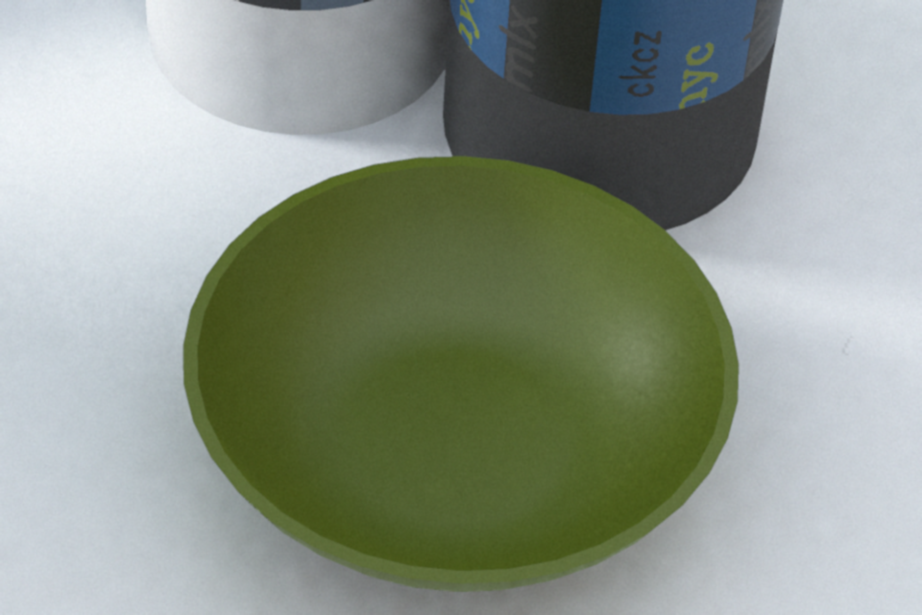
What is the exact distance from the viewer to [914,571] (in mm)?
567

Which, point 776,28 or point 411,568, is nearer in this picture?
point 411,568

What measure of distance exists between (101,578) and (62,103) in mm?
140

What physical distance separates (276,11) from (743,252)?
0.397ft

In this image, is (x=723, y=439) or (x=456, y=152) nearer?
(x=723, y=439)

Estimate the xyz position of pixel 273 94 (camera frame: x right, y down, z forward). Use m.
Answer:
(-0.044, -0.050, 0.634)

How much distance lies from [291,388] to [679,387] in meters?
0.08

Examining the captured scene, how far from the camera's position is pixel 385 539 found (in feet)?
1.84

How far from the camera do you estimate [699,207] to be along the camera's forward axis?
0.63m

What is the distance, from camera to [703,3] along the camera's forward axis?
57.5cm

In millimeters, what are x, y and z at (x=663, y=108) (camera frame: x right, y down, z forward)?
(45, -44, 596)

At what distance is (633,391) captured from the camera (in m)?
0.58

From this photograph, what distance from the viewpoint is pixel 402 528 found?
56.3 cm

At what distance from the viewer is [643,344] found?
58.6 centimetres

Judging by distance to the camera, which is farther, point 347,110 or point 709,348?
point 347,110

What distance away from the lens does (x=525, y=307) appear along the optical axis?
60.0 cm

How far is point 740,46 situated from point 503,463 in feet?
0.35
